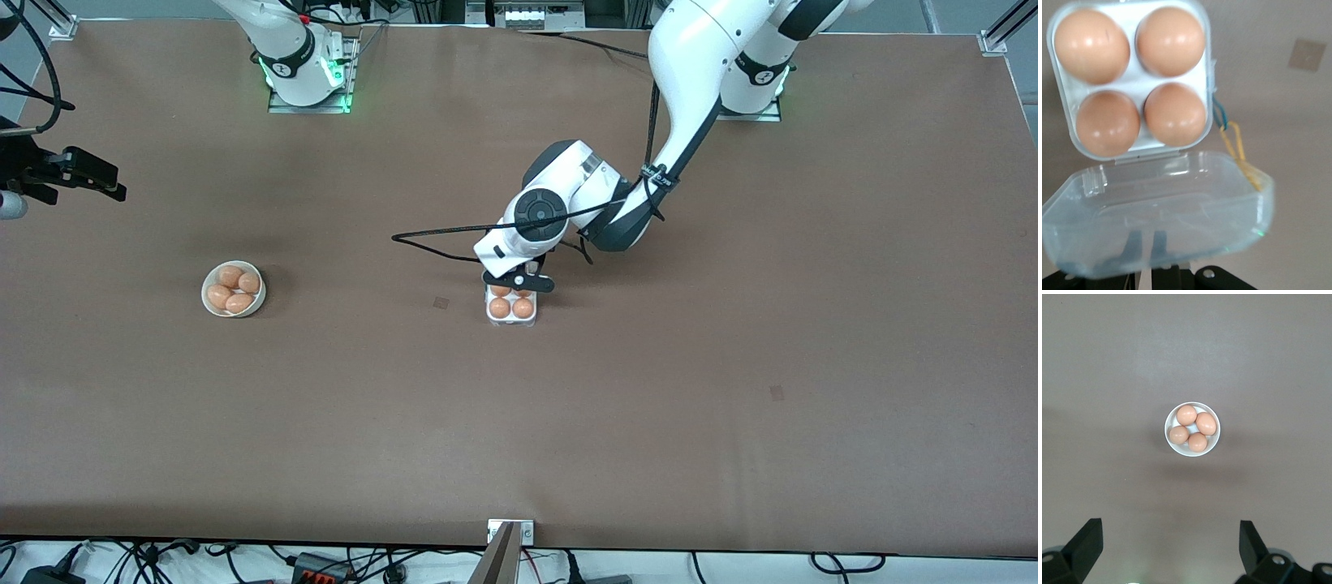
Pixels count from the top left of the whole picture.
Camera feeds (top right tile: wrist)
Of the point at [1047, 288] and the whitish box at [1133, 88], the one farther from the camera is the whitish box at [1133, 88].
The camera sees the point at [1166, 135] at a depth of 16.4 cm.
The point at [1240, 183] sits 20.4 cm from the camera.
Relative to the camera, the point at [1256, 185] sits at a depth of 24.3 cm.
